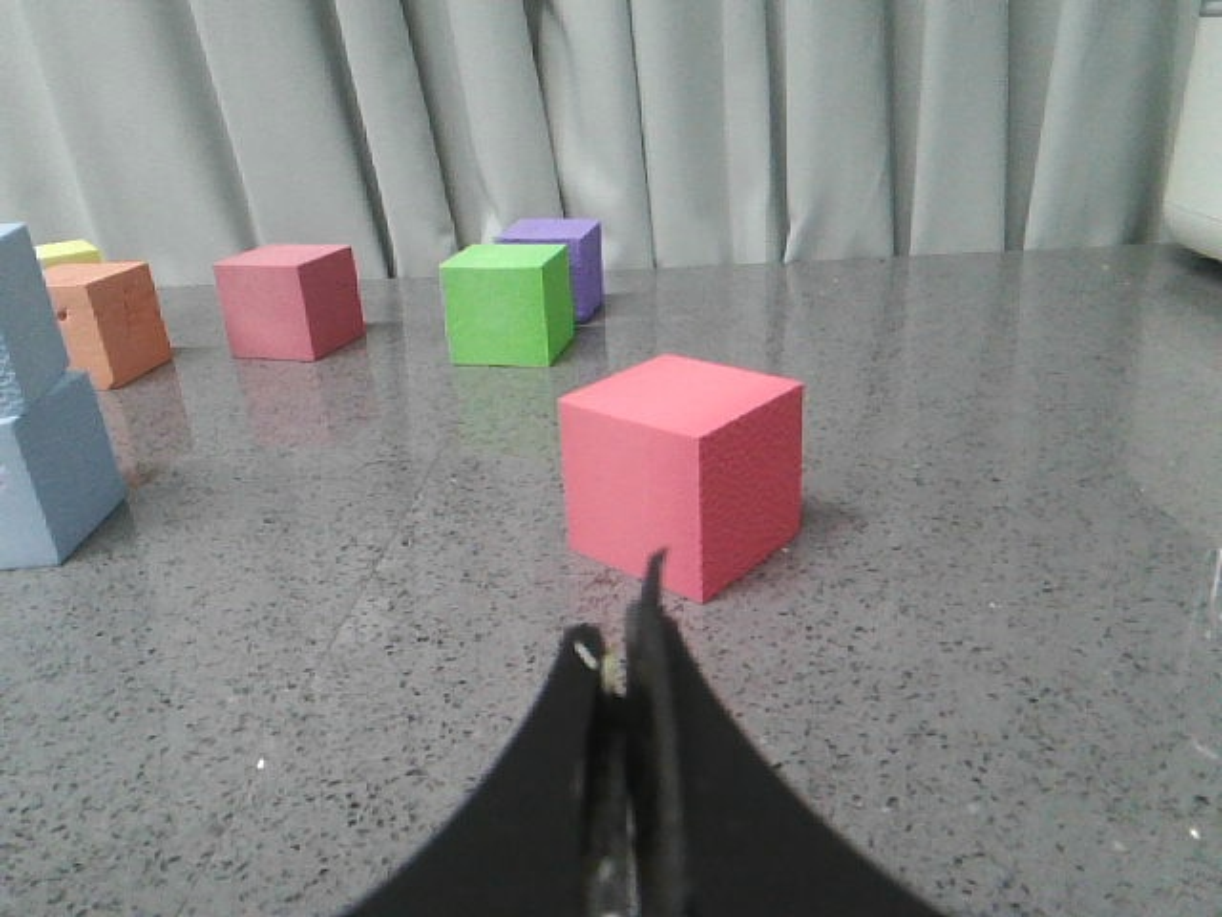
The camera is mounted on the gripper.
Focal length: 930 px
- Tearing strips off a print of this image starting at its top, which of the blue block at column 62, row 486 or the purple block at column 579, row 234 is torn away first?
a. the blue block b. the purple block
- b
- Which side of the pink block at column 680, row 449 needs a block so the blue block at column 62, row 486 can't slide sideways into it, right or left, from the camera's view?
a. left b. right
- a
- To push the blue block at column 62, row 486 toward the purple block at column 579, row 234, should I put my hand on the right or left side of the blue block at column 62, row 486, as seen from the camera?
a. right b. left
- b
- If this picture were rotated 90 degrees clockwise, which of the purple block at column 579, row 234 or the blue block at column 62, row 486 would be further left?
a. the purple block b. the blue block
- b
